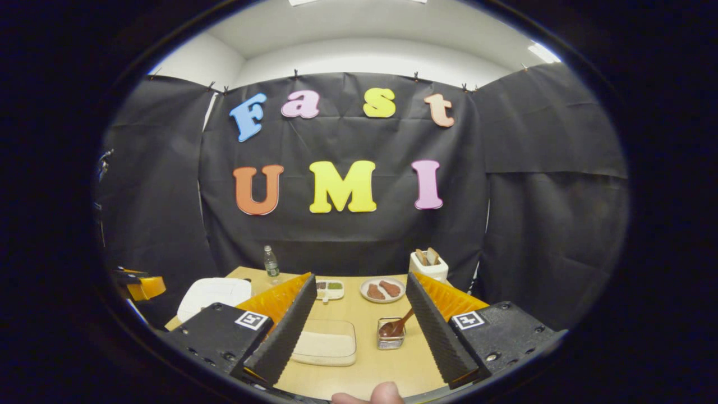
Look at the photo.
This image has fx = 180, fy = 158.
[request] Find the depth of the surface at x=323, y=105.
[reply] around 91.2cm
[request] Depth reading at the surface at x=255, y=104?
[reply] around 81.6cm
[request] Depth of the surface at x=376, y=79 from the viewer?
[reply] around 94.2cm
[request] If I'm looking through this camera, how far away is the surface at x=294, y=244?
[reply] around 91.4cm
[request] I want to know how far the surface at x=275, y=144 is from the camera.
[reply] around 87.9cm
